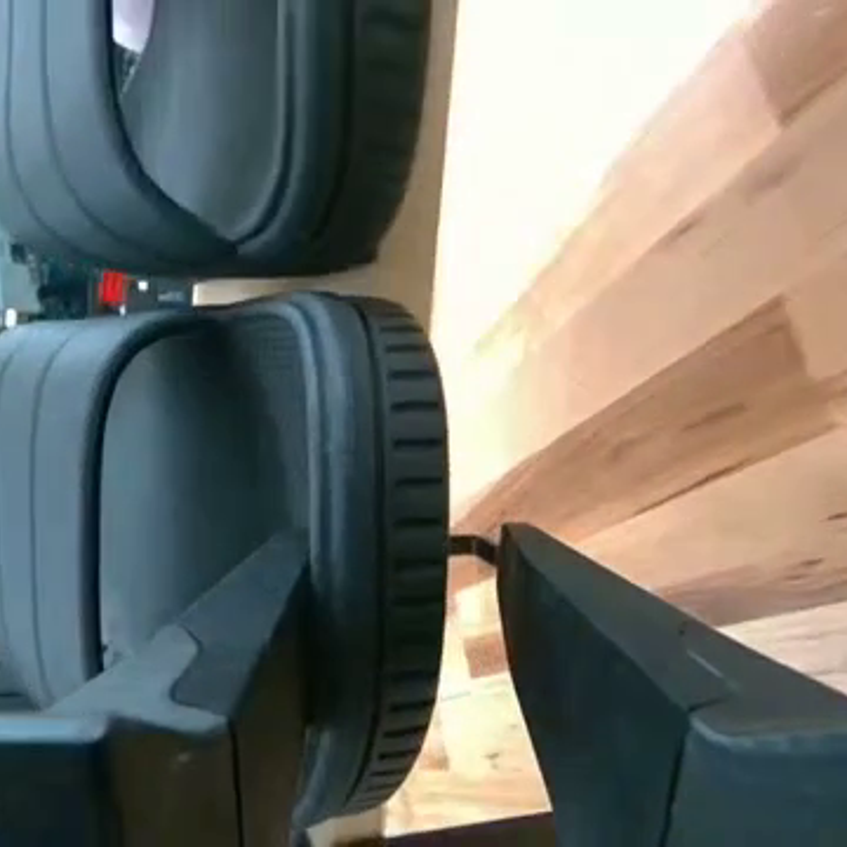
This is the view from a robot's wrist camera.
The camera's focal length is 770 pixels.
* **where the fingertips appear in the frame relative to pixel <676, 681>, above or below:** Above.
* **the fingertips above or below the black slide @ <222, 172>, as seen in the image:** Below.
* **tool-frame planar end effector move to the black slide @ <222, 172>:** Left: 3.0 cm; up: 5.1 cm.
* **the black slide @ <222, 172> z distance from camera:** 12.2 cm.
